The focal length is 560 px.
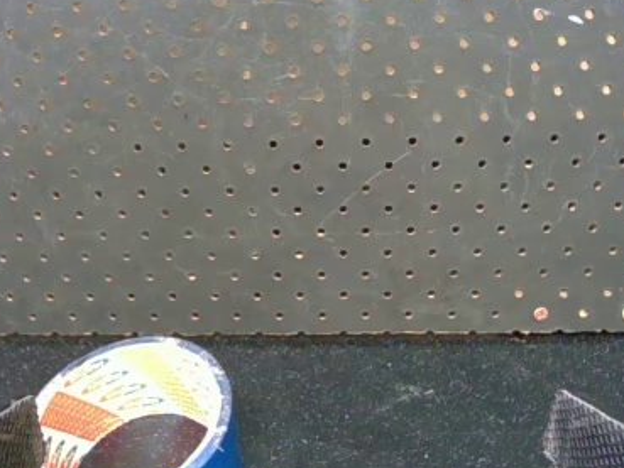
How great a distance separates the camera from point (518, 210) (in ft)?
1.01

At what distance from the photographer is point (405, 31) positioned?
28.0 centimetres

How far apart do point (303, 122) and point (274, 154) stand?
0.077ft

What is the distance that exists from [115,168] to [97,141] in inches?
0.70

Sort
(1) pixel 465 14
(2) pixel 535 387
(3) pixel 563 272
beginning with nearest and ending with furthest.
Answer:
(1) pixel 465 14 < (2) pixel 535 387 < (3) pixel 563 272

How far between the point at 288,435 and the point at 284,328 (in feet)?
0.24

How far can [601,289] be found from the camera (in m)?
0.32

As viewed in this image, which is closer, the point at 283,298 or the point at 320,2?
the point at 320,2

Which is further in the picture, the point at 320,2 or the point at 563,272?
the point at 563,272

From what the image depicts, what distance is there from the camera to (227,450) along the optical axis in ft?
0.75

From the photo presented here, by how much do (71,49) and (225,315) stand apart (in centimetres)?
17.2

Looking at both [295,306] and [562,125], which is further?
[295,306]

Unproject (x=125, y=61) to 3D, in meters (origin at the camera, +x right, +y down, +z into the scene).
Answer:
(-0.100, -0.092, 0.292)

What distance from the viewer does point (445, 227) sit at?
0.31 meters

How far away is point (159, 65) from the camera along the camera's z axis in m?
0.29

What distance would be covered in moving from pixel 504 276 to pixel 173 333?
0.20 metres

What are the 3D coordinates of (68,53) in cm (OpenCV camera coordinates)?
(-13.1, -9.7, 29.2)

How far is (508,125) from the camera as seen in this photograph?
0.29m

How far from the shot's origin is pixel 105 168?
1.018ft

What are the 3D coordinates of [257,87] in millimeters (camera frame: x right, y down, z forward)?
(-29, -78, 293)

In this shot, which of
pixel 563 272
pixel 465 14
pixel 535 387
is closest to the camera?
pixel 465 14

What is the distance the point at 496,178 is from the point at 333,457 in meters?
0.17

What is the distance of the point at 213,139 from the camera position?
30.2cm
